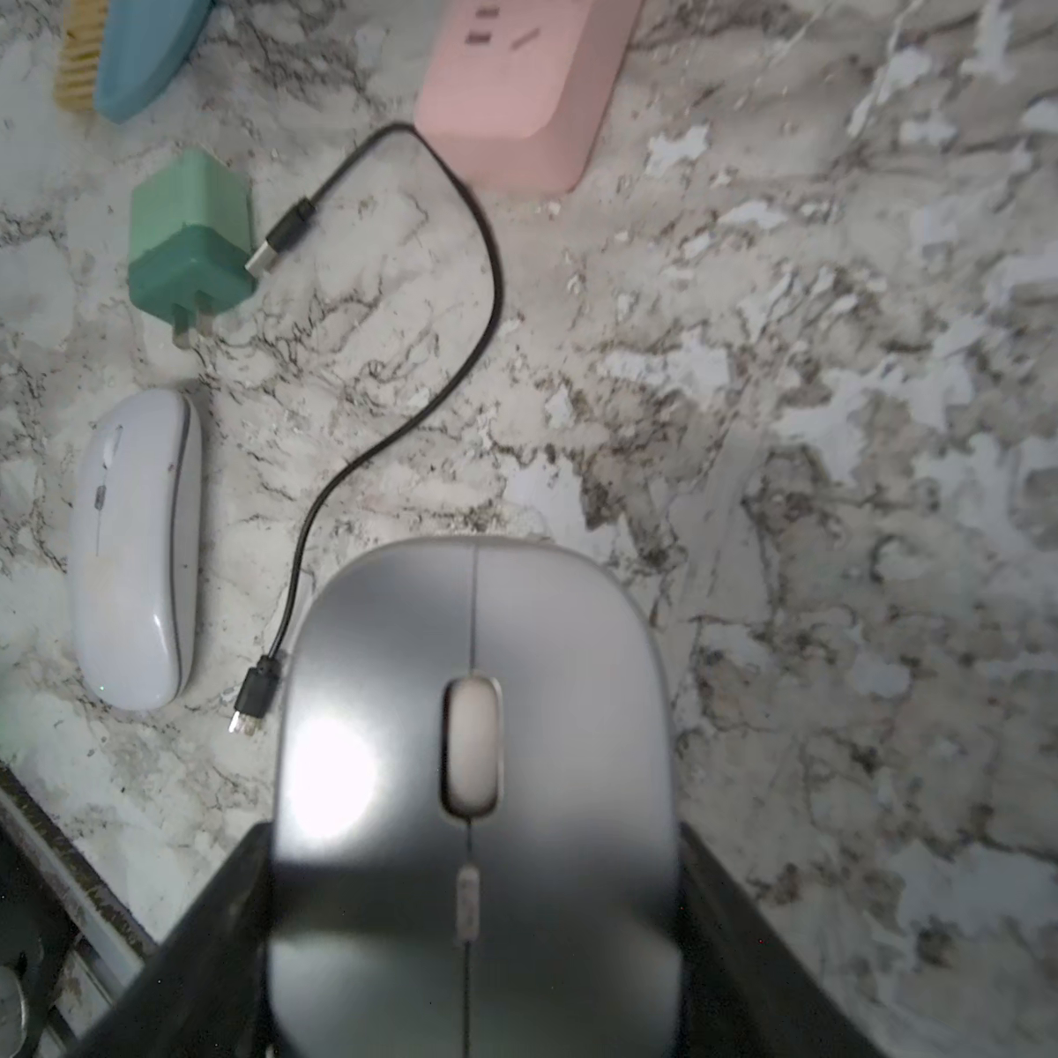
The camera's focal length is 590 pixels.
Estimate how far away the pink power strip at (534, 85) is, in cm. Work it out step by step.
Actual size ≈ 4.9 cm
Endpoints: (433, 52), (607, 110)
Apparent size = √((607 - 433)² + (110 - 52)²) = 183 px
Depth = focal length × actual size / apparent size = 590 × 4.9 / 183 = 15.8 cm
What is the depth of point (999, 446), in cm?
11.6
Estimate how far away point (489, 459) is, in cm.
16.9
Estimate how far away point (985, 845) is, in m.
0.110
